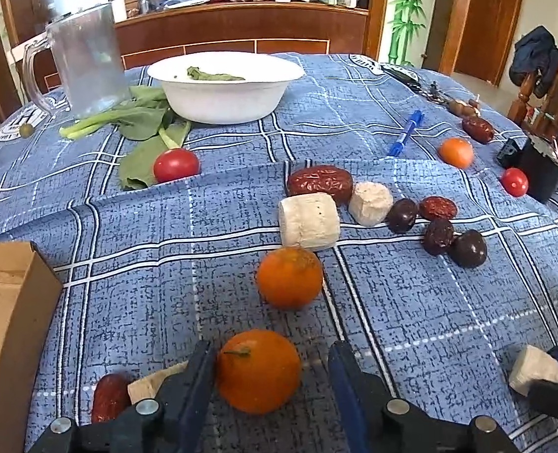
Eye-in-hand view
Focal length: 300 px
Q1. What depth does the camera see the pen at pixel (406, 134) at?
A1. approximately 11.1 in

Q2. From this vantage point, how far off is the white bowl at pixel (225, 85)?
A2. approximately 9.0 in

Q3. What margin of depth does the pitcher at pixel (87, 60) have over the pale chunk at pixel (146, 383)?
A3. approximately 6.1 in

